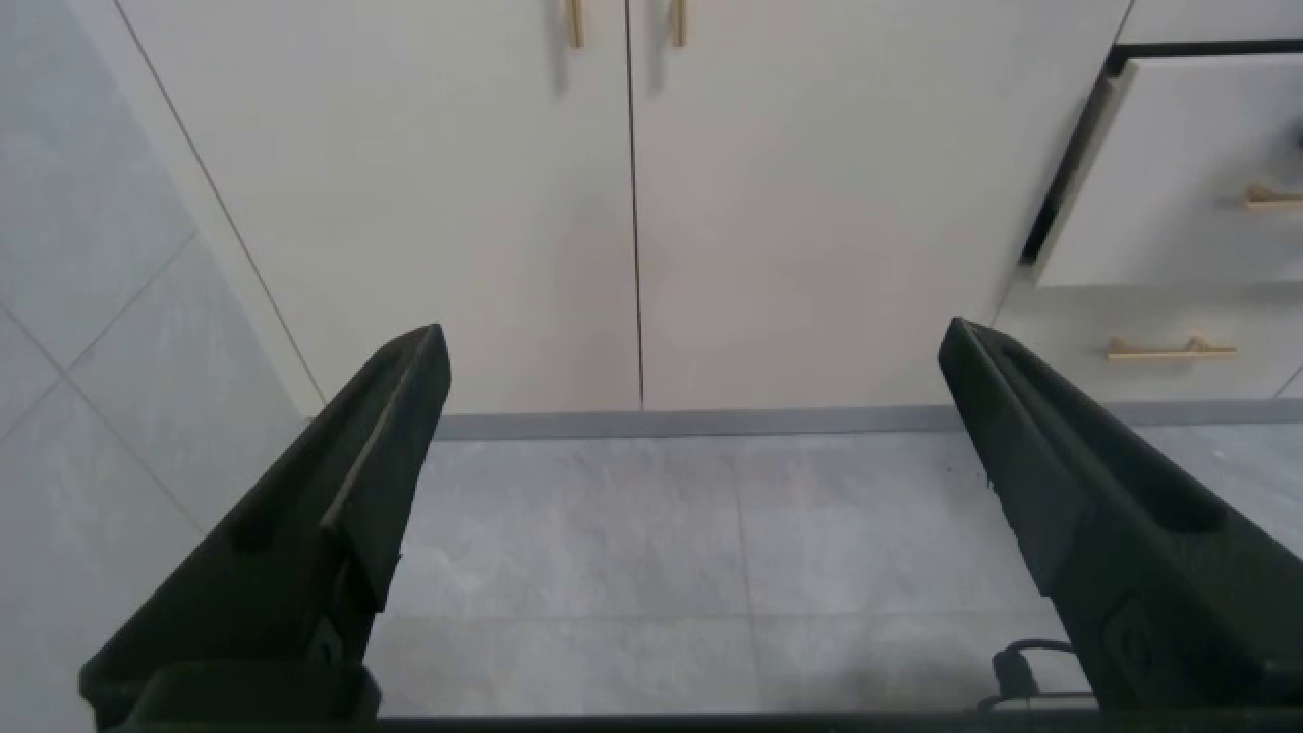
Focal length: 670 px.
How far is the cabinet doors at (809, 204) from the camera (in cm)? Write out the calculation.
True size ≈ 39.2 cm
Edge pixels: (638, 204), (1037, 204)
Size in pixels = 1037 - 638 = 399 px
Depth = focal length · true size / size in pixels = 670 · 39.2 / 399 = 65.8 cm
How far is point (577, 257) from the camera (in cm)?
69.5
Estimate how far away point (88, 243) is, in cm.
52.0
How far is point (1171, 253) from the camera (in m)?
0.687
